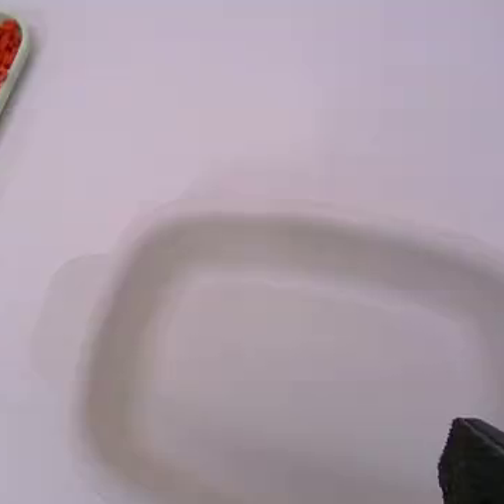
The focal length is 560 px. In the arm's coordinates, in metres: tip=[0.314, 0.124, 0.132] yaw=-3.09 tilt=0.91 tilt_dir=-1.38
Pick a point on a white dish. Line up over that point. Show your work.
White dish: at (318, 372)
Going straight down, the gripper lands at: (254, 490)
Error right in the image: about 0.033 m
Error up in the image: about 0.050 m
Image right, in the arm's axes = (cos(yaw), sin(yaw)) = (cos(-3.09), sin(-3.09)) = (-0.999, -0.052)
Image up, in the arm's axes = (-sin(yaw), cos(yaw)) = (0.052, -0.999)
Move = error right * image right + error up * image up = 0.033 * (-0.999, -0.052) + 0.050 * (0.052, -0.999) = (-0.030, -0.052) m
New position = tip + move = (0.314, 0.124) + (-0.030, -0.052) = (0.284, 0.072) m
Length of the move = sqrt((-0.030)^2 + (-0.052)^2) = 0.060 m
Lined up before moving (within 0.02 m)? 0.060 >= 0.02, so no
